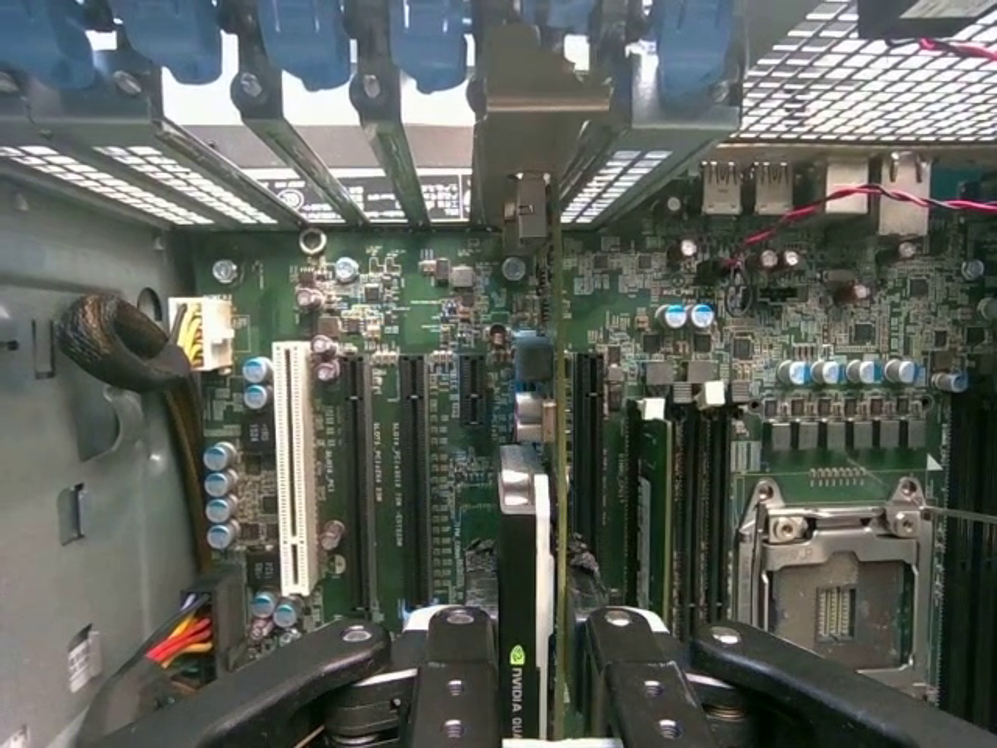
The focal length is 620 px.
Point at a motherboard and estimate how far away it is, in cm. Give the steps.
Location: (759, 393)
Opposite edges: (205, 409), (947, 455)
Size in the image = √((947 − 205)² + (455 − 409)²) = 743 px
Real size ≈ 27.3 cm
Distance = focal length × real size / size in the image = 620 × 27.3 / 743 = 22.8 cm
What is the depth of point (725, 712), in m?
0.09
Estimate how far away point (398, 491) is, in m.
0.22
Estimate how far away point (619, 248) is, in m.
0.22
